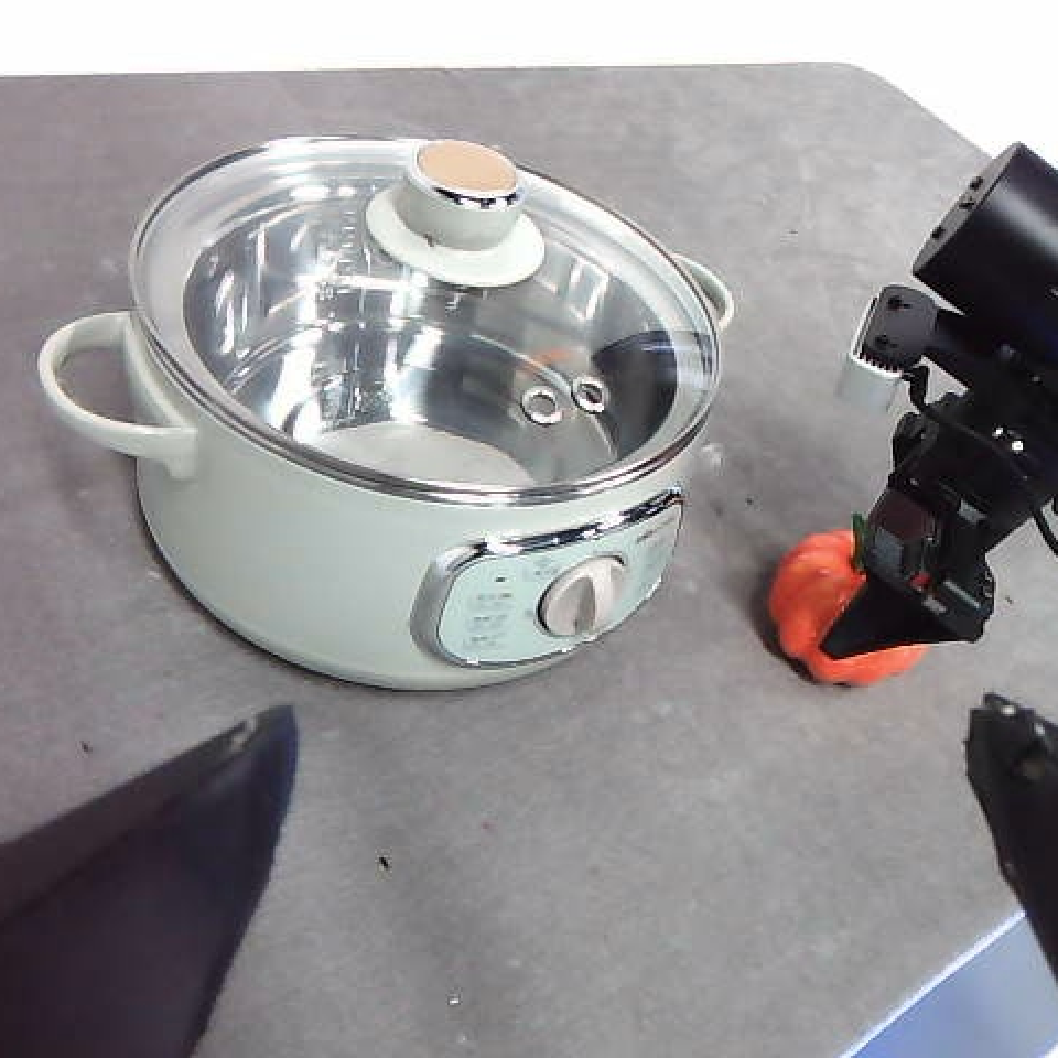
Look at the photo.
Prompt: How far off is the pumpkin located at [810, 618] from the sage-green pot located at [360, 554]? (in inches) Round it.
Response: 9 in.

